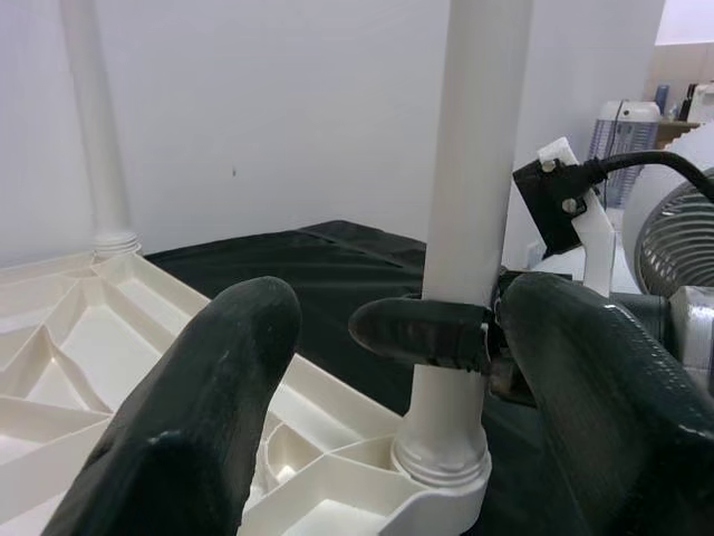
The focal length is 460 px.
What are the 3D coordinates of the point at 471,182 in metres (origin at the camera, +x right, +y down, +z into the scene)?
(0.045, -0.034, 0.187)

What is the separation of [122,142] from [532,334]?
58.3cm

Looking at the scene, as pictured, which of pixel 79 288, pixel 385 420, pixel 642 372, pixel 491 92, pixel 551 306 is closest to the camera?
pixel 642 372

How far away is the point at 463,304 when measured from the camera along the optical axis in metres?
0.197

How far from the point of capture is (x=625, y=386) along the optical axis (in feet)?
0.201

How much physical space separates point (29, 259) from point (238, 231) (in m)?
0.283

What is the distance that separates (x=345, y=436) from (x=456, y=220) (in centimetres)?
16.1

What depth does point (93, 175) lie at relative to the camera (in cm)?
51.7

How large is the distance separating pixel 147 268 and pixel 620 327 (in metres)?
0.493

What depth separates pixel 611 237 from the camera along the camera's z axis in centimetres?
19.9

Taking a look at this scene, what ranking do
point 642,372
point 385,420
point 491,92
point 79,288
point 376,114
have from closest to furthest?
point 642,372
point 491,92
point 385,420
point 79,288
point 376,114

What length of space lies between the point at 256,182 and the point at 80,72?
273 mm

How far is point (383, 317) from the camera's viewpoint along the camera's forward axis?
207 millimetres

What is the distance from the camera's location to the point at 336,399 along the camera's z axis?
0.980 feet

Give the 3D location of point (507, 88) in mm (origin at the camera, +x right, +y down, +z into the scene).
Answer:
(57, -69, 179)

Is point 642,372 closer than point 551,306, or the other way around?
point 642,372

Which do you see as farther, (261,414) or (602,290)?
(602,290)

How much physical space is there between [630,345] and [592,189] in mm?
159

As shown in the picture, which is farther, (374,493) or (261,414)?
(374,493)

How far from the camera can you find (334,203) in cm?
82.3

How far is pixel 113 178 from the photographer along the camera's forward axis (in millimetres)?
532

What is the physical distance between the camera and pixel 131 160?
21.96 inches

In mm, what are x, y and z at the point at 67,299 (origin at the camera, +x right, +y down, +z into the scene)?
(-286, 34, 438)
